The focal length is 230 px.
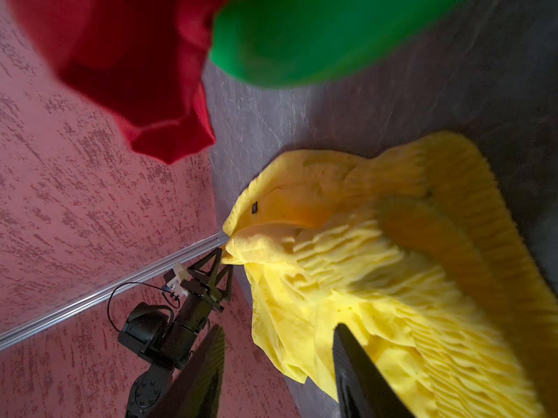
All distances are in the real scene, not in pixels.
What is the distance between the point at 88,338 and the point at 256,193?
84.8 centimetres

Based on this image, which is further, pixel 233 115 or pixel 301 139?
pixel 233 115

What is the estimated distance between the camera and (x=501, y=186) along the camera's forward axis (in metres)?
0.100

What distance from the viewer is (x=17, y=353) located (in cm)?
69.9

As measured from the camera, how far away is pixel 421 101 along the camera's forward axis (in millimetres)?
113

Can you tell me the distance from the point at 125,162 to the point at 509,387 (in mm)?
575

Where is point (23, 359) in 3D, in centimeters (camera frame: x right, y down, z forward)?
(-75.7, 41.8, 69.4)

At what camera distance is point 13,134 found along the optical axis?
1.102 ft

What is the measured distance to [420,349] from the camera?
0.380ft

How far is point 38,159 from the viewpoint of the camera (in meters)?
0.379

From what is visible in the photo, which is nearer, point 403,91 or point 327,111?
point 403,91

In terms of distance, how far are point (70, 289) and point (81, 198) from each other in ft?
1.328

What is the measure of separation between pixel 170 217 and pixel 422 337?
71.0cm

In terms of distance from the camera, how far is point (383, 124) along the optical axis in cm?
13.5

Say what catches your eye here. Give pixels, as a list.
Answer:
- red shorts [147, 72]

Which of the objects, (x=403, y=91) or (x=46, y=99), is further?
(x=46, y=99)

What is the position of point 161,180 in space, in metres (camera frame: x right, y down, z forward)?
(-0.287, -0.066, 0.567)

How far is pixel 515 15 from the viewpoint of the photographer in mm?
79
